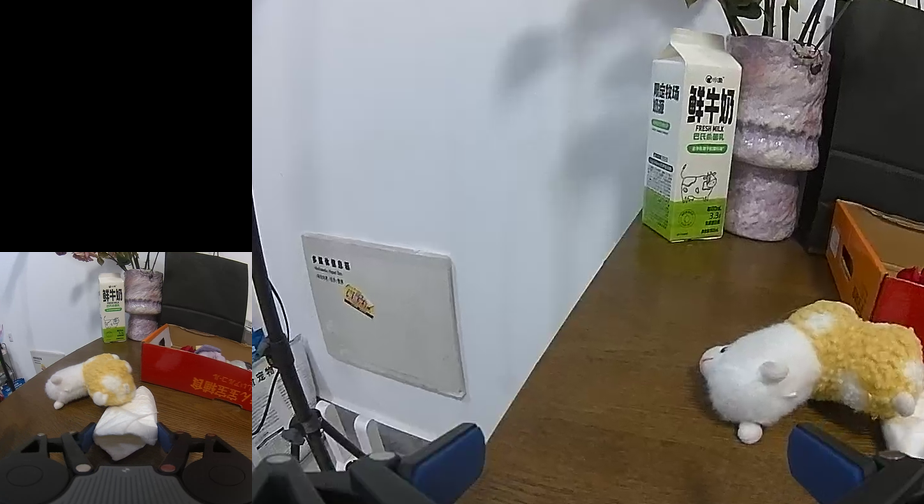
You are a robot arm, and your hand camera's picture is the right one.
Input: Before I do anything, I need to know how wide the milk carton at (690, 138) is. Don't use digits.
Output: four inches
Input: At what distance from the camera does the brown table at (639, 394) appear? Don't use digits.
Output: eleven inches
Input: depth of the milk carton at (690, 138)
Don't use digits.
Output: eighteen inches
